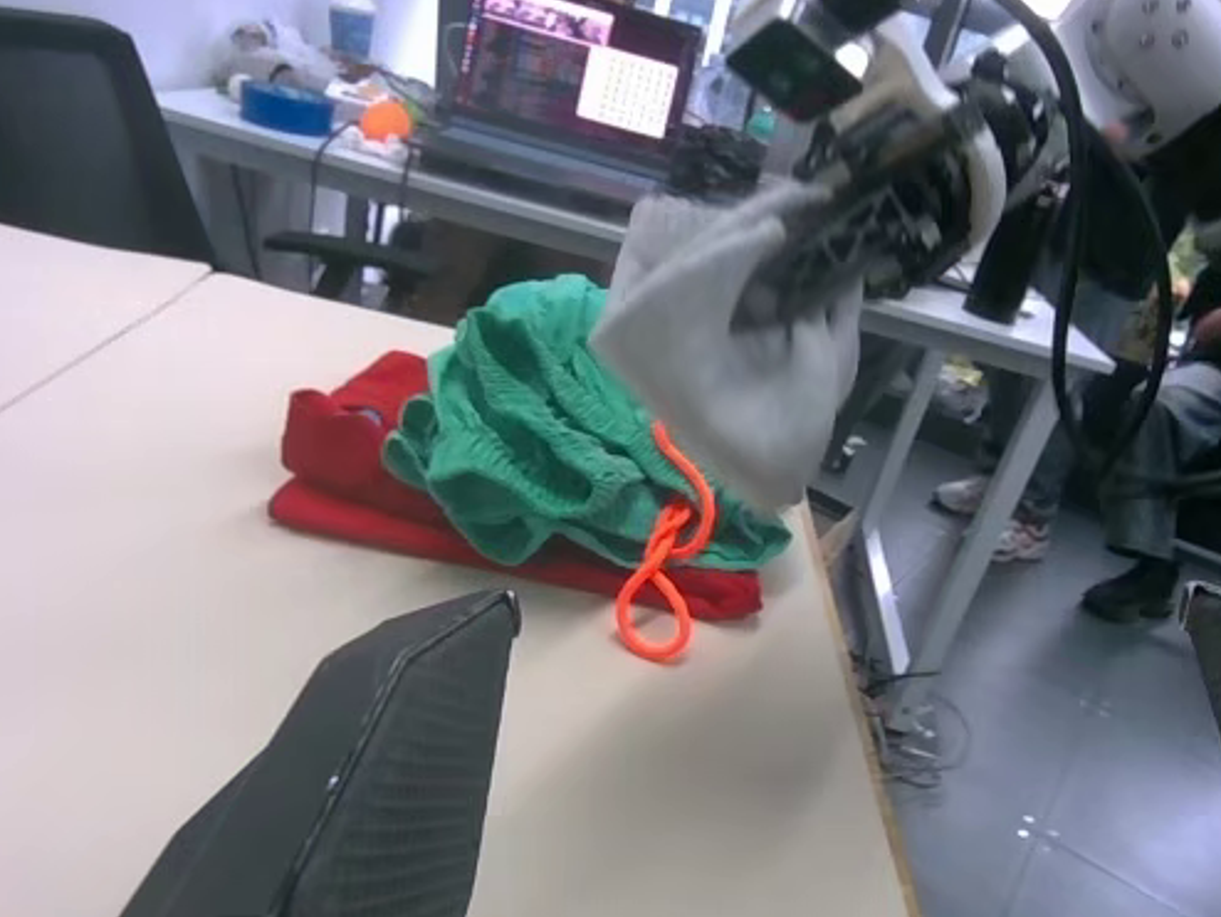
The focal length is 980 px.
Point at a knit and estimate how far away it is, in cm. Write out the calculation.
Pixel: (527, 441)
Opposite edges: (455, 343), (653, 523)
Size in the image = √((653 − 455)² + (523 − 343)²) = 268 px
Actual size ≈ 12.3 cm
Distance = focal length × actual size / size in the image = 980 × 12.3 / 268 = 45.0 cm
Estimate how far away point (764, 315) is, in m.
0.30
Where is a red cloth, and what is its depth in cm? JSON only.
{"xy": [339, 495], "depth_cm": 42.7}
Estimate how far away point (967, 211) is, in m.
0.31
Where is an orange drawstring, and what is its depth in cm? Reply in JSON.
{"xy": [675, 515], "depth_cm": 44.9}
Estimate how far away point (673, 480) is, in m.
0.45
